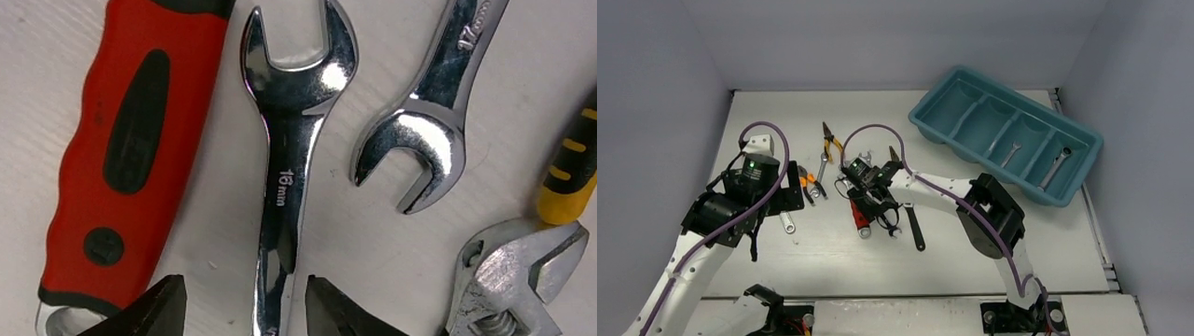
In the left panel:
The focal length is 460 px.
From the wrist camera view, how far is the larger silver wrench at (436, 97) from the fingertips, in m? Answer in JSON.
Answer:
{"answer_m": 0.082}
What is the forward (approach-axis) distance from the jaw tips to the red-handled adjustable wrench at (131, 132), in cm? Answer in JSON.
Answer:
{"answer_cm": 1.6}
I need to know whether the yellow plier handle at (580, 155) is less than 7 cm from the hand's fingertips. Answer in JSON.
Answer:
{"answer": false}
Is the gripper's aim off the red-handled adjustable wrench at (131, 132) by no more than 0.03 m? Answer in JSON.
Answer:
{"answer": false}
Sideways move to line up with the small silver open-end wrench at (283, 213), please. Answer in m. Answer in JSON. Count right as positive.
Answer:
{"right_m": 0.013}
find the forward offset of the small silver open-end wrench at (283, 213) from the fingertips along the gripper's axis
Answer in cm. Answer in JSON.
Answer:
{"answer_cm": 1.6}
